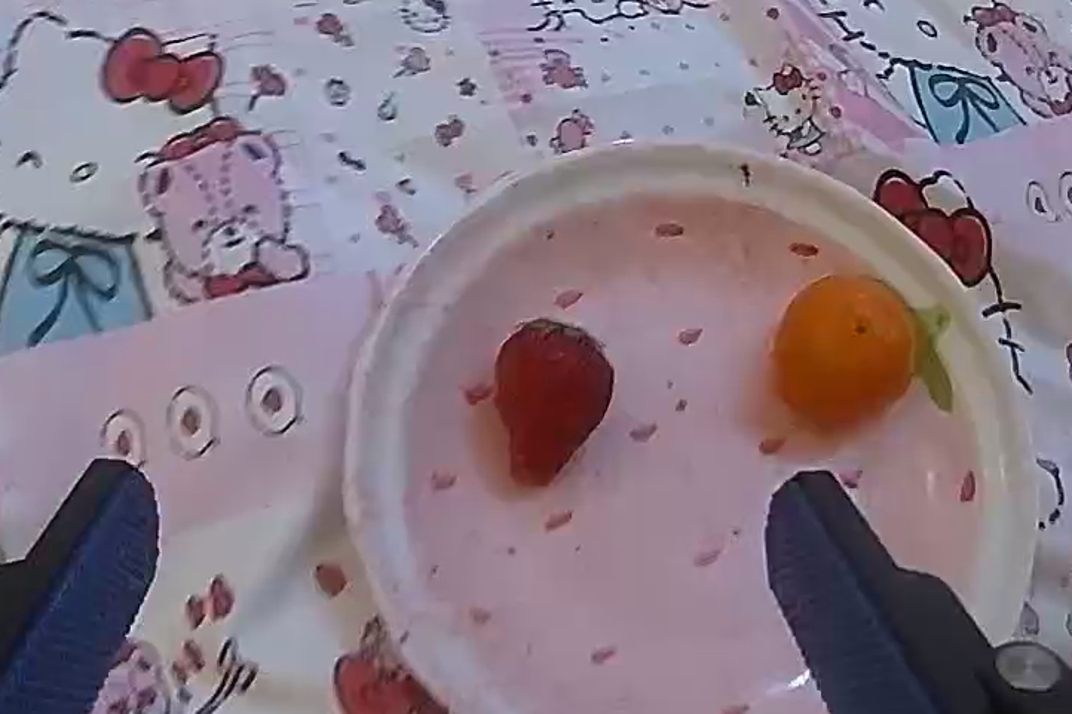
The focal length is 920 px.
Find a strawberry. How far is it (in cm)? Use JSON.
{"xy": [556, 379], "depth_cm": 23.6}
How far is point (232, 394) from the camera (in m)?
0.240
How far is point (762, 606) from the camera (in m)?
0.229
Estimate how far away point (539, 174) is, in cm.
27.3
